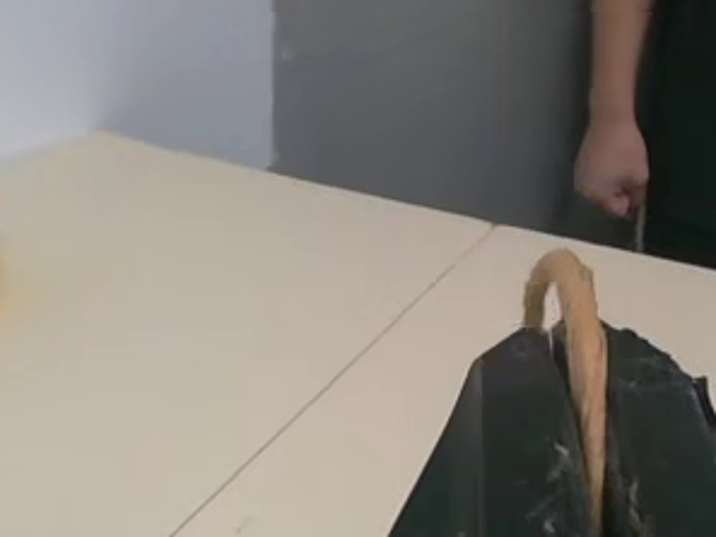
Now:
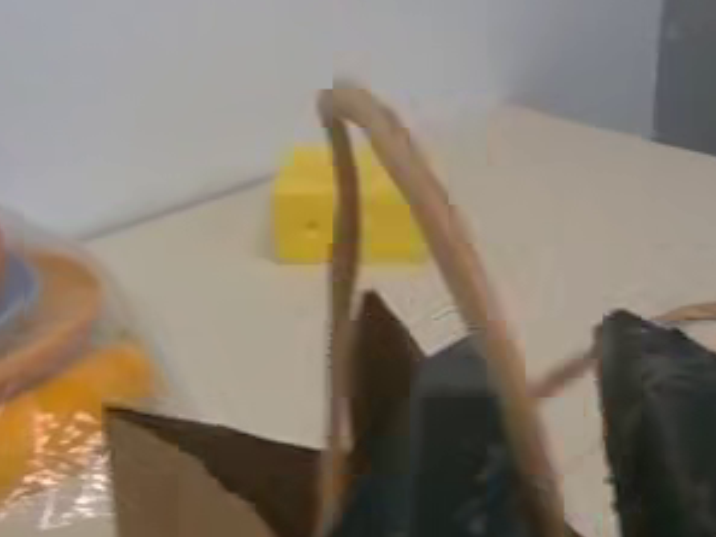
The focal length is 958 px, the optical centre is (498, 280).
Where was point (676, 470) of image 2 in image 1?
on the gripper
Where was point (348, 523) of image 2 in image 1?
on the gripper
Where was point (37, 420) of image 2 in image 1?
out of view
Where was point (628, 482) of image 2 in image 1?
on the gripper
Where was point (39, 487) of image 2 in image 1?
out of view
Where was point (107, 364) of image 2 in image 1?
out of view
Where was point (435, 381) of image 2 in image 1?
on the gripper
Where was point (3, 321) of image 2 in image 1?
out of view
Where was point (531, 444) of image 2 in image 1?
on the gripper
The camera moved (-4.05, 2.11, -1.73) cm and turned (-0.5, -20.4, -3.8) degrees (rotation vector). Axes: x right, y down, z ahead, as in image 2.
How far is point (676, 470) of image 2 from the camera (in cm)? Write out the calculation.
Same point in image 1: it moves with the camera, so can't triangulate
Estimated depth ≈ 6.9 cm
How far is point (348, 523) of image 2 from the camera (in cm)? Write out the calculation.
Same point in image 1: it moves with the camera, so can't triangulate
Estimated depth ≈ 6.7 cm
